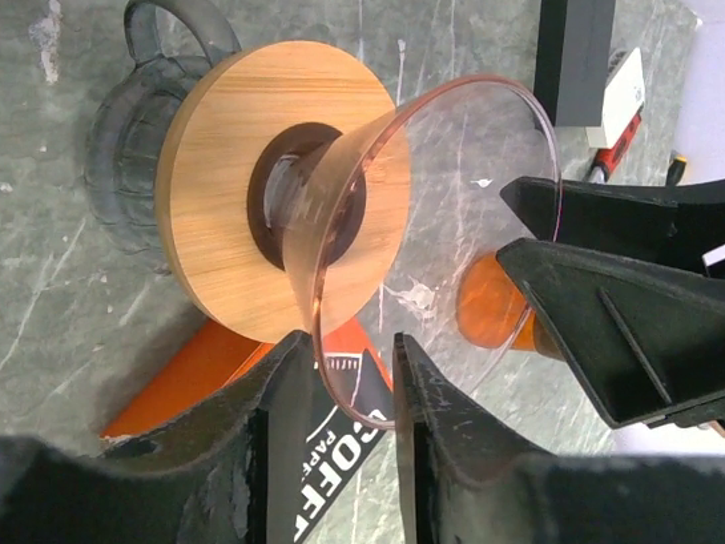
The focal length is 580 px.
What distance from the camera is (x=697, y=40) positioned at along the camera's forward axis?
83.2 centimetres

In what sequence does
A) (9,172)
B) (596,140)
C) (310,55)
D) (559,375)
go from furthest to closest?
(559,375), (596,140), (9,172), (310,55)

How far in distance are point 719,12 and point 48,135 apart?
2.874 feet

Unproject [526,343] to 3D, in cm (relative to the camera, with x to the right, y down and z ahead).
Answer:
(13.7, 6.0, 47.7)

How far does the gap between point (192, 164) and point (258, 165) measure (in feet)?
0.086

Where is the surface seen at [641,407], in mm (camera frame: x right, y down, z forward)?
(103, 50, 207)

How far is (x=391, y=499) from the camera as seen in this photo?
0.504m

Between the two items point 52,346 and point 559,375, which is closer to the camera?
point 52,346

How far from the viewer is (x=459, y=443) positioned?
7.8cm

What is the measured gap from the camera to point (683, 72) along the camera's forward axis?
79.8 centimetres

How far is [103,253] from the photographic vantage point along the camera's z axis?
0.937ft

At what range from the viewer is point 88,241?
279mm

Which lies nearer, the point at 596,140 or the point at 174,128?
the point at 174,128

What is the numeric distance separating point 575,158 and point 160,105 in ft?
1.604

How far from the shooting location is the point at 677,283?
0.602 feet

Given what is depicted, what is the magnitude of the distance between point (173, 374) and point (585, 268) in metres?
0.221

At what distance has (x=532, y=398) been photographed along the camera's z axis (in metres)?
0.663

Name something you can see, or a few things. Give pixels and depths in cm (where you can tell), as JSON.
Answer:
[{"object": "round wooden collar", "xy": [225, 192], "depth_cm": 20.4}, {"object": "dark glass server", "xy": [124, 137]}, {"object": "clear cone", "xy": [438, 220]}]
